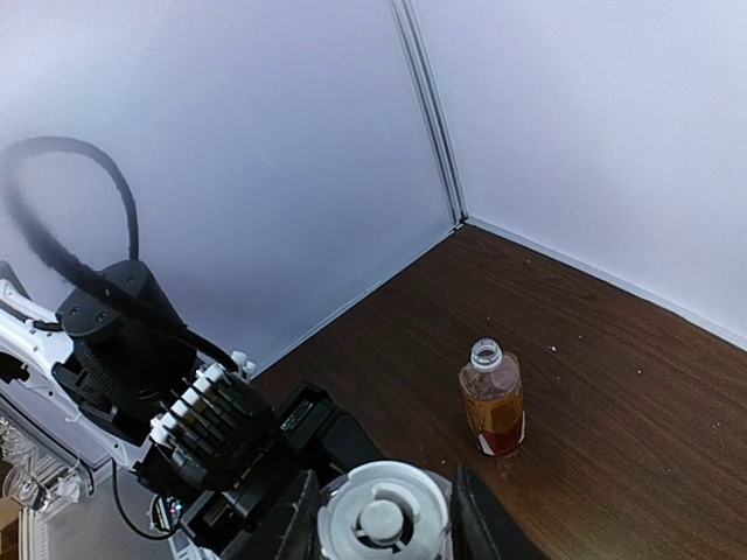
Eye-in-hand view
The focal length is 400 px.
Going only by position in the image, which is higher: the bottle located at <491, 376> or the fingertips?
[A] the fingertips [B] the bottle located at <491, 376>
[B]
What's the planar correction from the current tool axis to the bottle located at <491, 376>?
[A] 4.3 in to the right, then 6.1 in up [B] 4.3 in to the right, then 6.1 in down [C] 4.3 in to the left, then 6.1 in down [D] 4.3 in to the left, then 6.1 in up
[B]
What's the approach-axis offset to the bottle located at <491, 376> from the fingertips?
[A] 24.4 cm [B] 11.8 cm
[A]
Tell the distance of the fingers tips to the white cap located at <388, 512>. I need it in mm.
14 mm.
